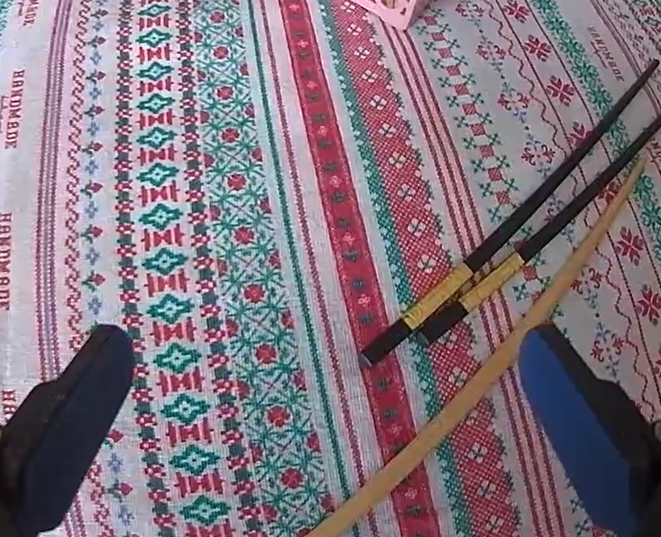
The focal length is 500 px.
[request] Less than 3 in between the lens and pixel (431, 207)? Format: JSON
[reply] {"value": false}
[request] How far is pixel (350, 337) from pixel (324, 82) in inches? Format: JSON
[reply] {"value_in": 4.2}
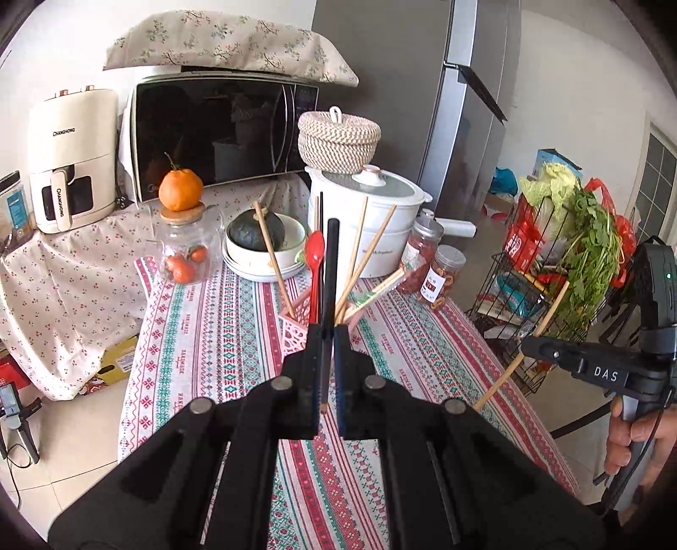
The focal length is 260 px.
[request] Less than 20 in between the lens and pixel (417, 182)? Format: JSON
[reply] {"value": false}
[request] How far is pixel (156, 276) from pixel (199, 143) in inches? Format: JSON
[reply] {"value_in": 10.9}
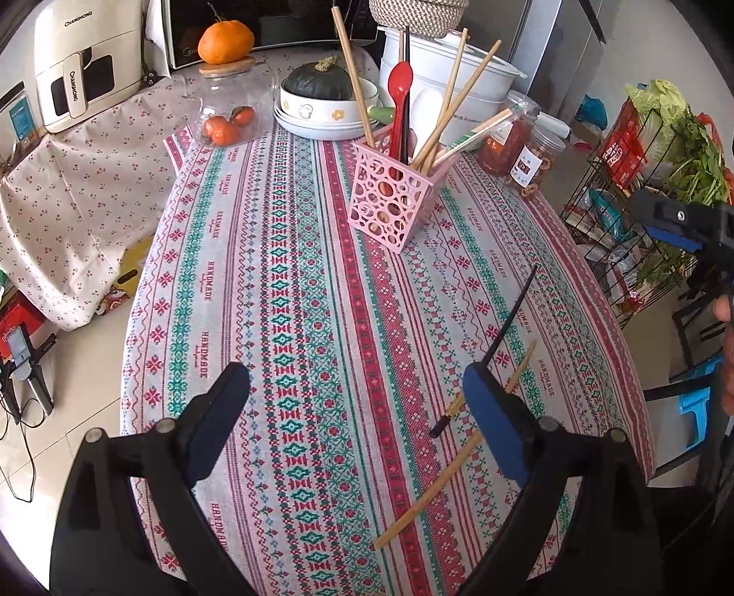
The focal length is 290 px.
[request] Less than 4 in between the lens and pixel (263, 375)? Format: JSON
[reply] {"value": false}
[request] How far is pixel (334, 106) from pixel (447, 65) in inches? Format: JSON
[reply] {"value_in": 6.6}
